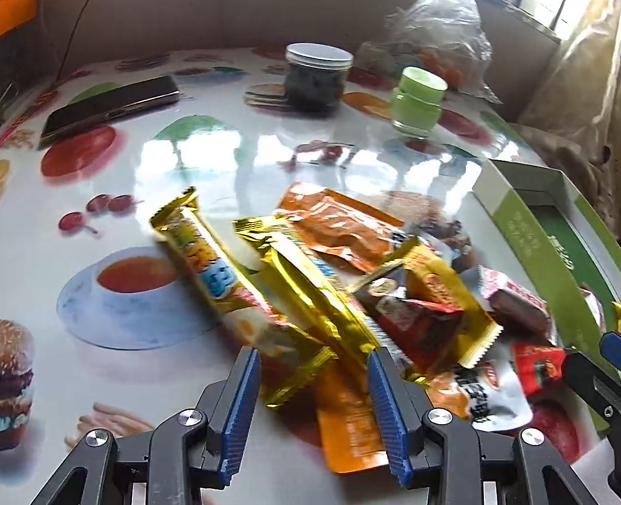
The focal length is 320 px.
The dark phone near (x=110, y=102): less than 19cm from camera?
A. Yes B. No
B. No
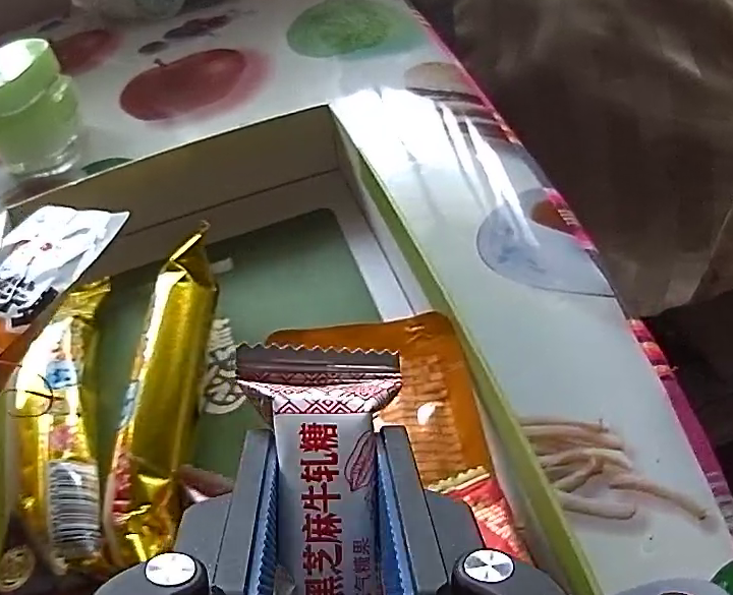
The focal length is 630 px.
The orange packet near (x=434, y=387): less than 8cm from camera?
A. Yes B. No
B. No
